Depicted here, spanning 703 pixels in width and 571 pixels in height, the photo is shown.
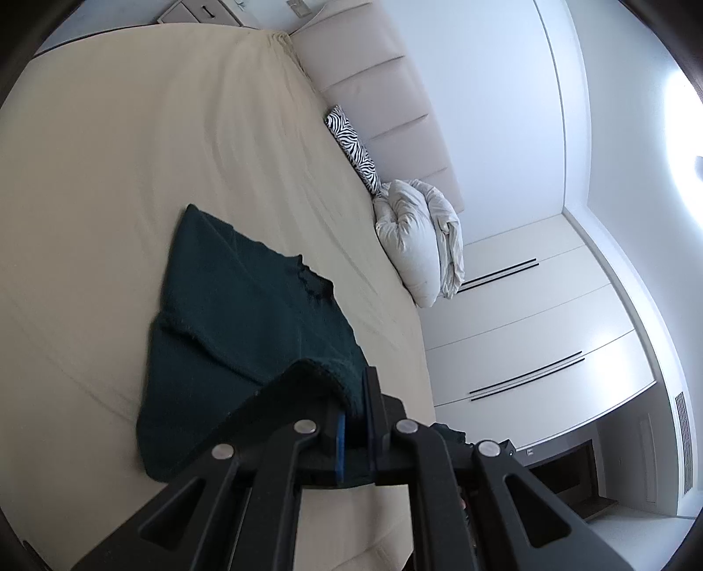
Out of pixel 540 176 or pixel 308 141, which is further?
pixel 540 176

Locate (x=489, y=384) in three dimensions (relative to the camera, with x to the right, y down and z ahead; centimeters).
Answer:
(96.9, 58.0, 165.3)

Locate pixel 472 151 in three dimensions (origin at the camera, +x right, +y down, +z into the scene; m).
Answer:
(0.840, -1.039, 1.510)

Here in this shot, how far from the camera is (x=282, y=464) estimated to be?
0.202 feet

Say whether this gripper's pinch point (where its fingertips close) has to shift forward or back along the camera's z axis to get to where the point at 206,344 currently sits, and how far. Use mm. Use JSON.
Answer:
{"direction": "forward", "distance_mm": 71}

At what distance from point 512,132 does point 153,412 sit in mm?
2171

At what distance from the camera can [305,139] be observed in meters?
0.679

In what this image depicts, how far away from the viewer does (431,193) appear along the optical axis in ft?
4.109

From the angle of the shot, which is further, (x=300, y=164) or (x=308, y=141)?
(x=308, y=141)

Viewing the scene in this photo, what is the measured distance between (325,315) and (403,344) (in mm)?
566

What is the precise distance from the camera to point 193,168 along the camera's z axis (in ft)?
0.813

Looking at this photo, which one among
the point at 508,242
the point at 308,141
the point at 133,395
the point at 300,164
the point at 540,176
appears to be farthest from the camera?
the point at 508,242

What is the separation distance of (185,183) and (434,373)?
193.9cm

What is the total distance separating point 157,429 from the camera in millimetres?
136

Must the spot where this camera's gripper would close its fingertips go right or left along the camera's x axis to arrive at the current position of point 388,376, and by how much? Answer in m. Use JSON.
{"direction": "right", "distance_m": 0.097}

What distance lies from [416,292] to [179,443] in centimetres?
129.6

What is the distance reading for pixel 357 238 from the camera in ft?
2.734

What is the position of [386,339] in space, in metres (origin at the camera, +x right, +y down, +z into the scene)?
(0.103, 0.108, 0.770)

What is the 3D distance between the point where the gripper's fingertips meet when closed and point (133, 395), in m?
0.155

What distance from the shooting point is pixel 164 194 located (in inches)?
8.01

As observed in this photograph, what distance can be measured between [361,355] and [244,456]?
45.8 cm

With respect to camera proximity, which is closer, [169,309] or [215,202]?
[169,309]

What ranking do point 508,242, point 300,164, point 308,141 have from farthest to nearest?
point 508,242, point 308,141, point 300,164

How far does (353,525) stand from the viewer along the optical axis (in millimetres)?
307

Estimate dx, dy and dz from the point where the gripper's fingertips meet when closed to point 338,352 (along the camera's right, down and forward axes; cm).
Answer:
(-1.9, 4.5, 29.4)

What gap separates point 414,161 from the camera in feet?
4.838

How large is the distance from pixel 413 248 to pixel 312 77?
3.497 feet
